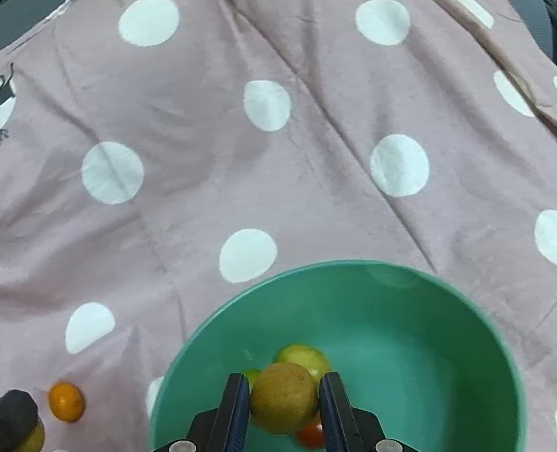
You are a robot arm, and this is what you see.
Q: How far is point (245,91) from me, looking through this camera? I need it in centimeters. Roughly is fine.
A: 39 cm
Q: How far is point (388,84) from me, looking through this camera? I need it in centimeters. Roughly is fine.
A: 37 cm
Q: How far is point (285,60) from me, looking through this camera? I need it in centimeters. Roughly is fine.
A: 40 cm
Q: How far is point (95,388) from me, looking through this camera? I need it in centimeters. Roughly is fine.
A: 29 cm
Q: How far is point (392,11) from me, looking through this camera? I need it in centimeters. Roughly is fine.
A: 36 cm
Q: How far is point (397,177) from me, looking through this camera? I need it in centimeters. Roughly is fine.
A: 36 cm
